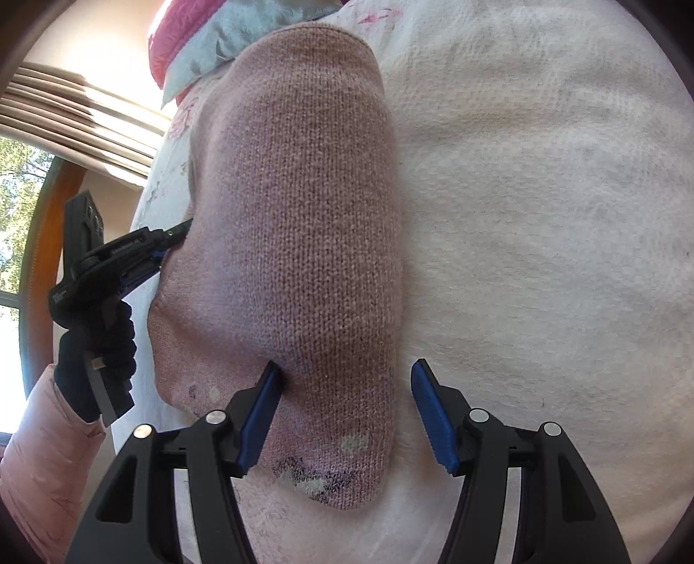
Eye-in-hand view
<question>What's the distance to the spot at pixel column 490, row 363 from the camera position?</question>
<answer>The image puts the spot at pixel column 490, row 363 at a depth of 10.5 cm.</answer>
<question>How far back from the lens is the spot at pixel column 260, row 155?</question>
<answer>Along the camera's viewing axis, the spot at pixel column 260, row 155 is 9.6 cm out.</answer>
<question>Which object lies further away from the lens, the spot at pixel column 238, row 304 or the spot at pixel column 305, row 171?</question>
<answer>Between the spot at pixel column 238, row 304 and the spot at pixel column 305, row 171, the more distant from the lens is the spot at pixel column 238, row 304.</answer>
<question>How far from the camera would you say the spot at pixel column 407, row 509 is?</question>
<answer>The spot at pixel column 407, row 509 has a depth from the camera of 10.7 cm.</answer>
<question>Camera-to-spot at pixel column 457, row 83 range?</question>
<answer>In this image, the depth of the spot at pixel column 457, row 83 is roughly 11.7 cm.</answer>
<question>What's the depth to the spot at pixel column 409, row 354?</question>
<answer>The spot at pixel column 409, row 354 lies at roughly 12.7 cm from the camera.</answer>
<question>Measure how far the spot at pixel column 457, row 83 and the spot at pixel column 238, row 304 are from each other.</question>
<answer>The segment joining the spot at pixel column 457, row 83 and the spot at pixel column 238, row 304 has a length of 18.1 cm.</answer>
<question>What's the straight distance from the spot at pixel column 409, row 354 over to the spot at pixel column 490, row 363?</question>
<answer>The distance separating the spot at pixel column 409, row 354 and the spot at pixel column 490, row 363 is roughly 4.1 cm.</answer>
